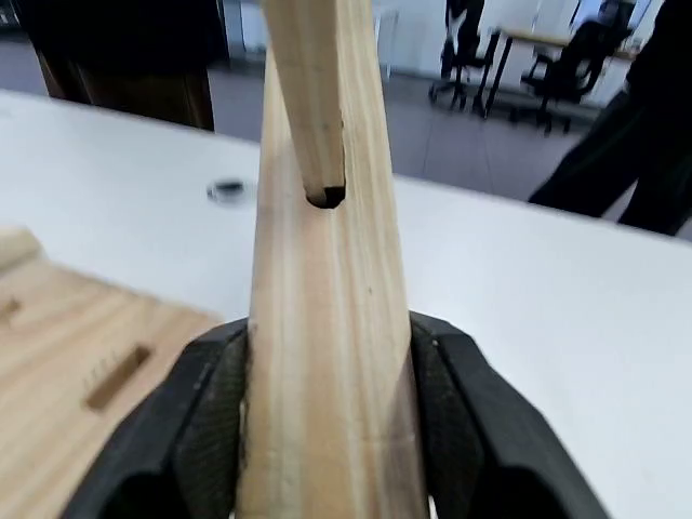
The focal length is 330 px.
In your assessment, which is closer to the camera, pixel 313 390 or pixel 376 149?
pixel 313 390

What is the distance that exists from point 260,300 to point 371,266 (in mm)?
32

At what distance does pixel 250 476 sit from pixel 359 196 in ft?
0.26

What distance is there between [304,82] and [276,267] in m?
0.05

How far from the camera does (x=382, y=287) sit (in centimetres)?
8.9

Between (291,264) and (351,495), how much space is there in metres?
0.06

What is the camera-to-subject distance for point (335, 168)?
0.277ft

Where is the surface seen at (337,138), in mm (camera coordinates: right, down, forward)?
(-1, -32, 75)

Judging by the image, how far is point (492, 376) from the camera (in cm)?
6.4

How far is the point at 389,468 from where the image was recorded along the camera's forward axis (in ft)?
0.23

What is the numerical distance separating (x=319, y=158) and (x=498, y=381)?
6.3cm

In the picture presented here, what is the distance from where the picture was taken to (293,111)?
6.5 cm

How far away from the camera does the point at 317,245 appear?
0.09 meters

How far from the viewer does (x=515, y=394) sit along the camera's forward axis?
0.06 metres

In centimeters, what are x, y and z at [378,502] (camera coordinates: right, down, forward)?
(0.7, 4.6, 6.8)

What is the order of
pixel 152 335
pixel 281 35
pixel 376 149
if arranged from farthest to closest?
1. pixel 152 335
2. pixel 376 149
3. pixel 281 35

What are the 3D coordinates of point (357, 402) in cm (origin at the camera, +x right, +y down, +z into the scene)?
(0.3, 2.8, 7.6)

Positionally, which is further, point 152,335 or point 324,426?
point 152,335

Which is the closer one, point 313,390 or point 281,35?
point 281,35

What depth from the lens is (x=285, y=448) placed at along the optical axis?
0.238 ft

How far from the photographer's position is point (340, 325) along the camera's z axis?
8.3 centimetres

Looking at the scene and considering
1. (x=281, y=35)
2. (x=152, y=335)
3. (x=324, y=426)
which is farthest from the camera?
(x=152, y=335)
